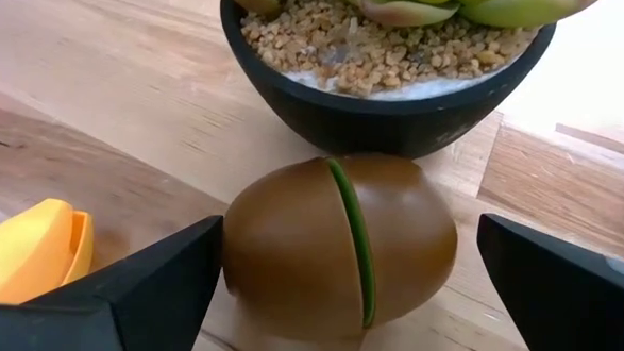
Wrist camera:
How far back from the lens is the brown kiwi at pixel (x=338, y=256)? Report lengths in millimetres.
80
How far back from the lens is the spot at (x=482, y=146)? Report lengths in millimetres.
141
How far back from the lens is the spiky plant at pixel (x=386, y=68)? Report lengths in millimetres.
84
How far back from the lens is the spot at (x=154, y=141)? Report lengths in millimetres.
156
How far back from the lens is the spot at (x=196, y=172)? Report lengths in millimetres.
147
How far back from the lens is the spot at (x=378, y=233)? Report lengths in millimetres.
81
